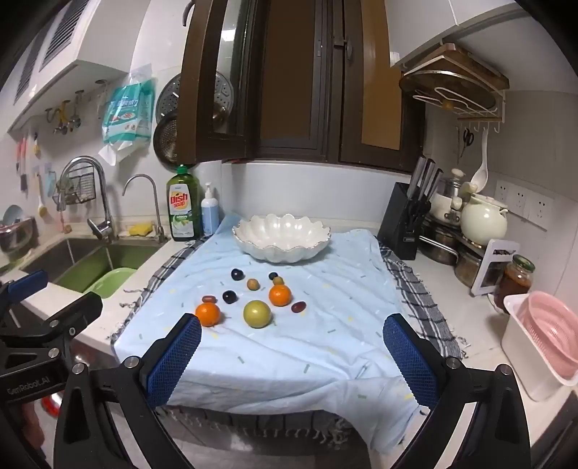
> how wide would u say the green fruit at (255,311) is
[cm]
4.8 cm.
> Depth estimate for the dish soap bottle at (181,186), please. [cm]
62.5 cm.
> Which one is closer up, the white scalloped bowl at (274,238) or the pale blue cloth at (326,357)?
The pale blue cloth.
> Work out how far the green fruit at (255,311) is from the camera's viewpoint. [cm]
36.3 cm.
